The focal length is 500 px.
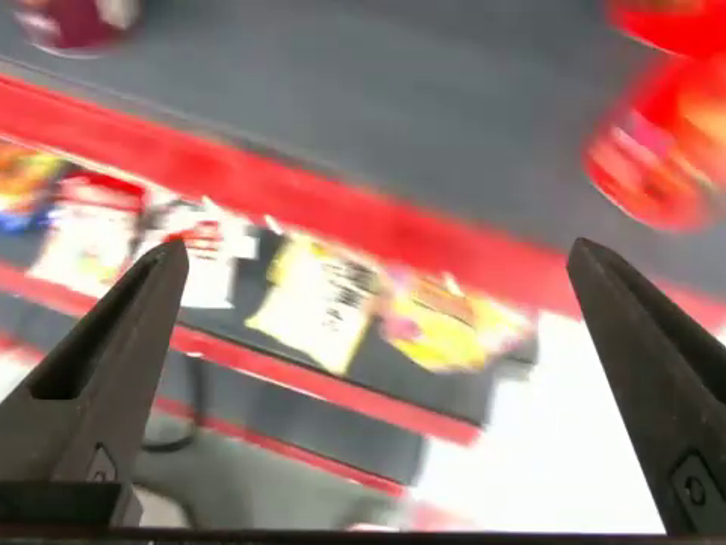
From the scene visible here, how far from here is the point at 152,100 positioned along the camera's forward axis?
0.274 meters

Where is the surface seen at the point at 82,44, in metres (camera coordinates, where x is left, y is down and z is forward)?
(0.159, -0.129, 0.277)

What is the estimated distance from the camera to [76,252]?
653 mm

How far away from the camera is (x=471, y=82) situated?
314 millimetres

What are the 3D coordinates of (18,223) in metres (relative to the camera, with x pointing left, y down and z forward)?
(0.464, -0.066, 0.655)

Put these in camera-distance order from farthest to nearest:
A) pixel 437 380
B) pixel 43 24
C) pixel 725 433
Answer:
pixel 437 380 → pixel 43 24 → pixel 725 433

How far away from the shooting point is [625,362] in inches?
4.07

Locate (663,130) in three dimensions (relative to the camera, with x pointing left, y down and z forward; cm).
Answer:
(-14.0, -6.6, 24.0)

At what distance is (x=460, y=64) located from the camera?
1.056 feet

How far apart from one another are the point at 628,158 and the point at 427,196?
0.339ft

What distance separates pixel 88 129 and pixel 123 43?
5.7cm

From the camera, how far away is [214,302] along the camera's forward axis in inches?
25.74

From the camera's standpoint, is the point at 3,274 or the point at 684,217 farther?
the point at 3,274

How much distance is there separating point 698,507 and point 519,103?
27.2 cm

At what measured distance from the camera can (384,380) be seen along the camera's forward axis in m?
0.648

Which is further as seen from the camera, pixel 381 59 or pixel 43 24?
pixel 381 59

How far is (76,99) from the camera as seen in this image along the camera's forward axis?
10.82 inches

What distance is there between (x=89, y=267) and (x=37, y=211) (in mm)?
119

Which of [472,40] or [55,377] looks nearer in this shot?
[55,377]

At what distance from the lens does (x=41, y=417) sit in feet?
0.236

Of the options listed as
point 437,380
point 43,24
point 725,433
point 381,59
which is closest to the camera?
point 725,433

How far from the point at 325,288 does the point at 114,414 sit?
580mm

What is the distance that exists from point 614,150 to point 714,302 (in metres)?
0.091
